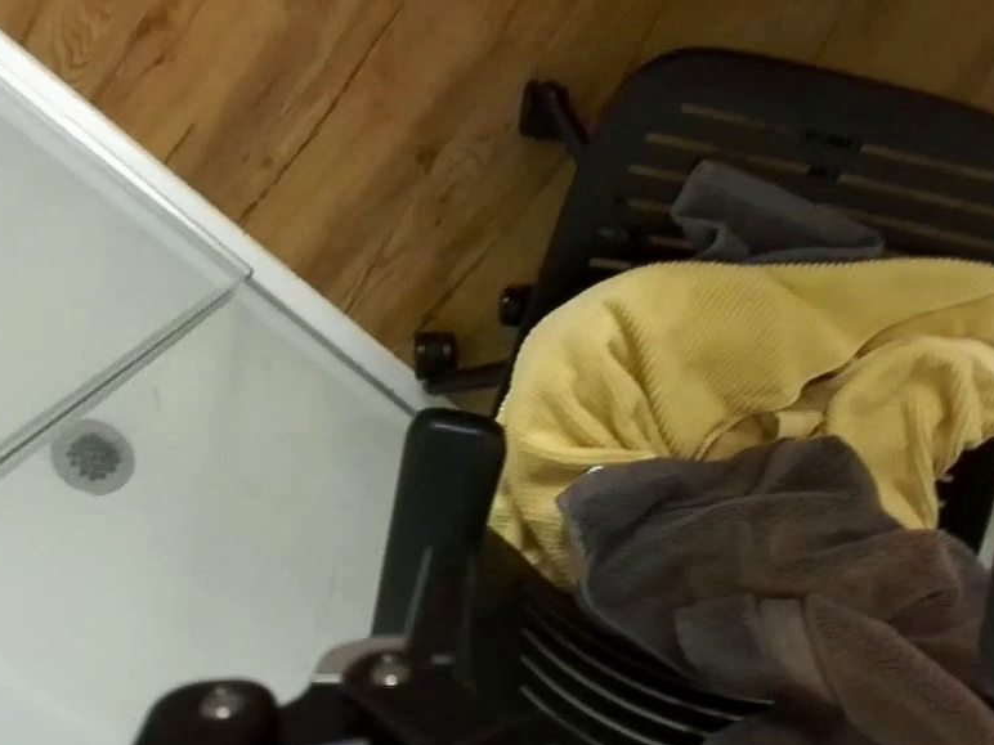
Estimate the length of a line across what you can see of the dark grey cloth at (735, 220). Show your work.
Actual size ≈ 14.4 cm
Edge pixels: (677, 197), (840, 262)
Size in pixels = √((840 − 677)² + (262 − 197)²) = 175 px
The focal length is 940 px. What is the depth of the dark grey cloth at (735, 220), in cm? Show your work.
Distance = focal length × actual size ÷ size in pixels = 940 × 14.4 ÷ 175 = 77.3 cm
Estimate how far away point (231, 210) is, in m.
1.264
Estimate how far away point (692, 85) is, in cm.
74.3
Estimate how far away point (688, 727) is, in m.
0.684
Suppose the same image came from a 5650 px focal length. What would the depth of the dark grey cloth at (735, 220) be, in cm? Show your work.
Distance = focal length × actual size ÷ size in pixels = 5650 × 14.4 ÷ 175 = 464.9 cm
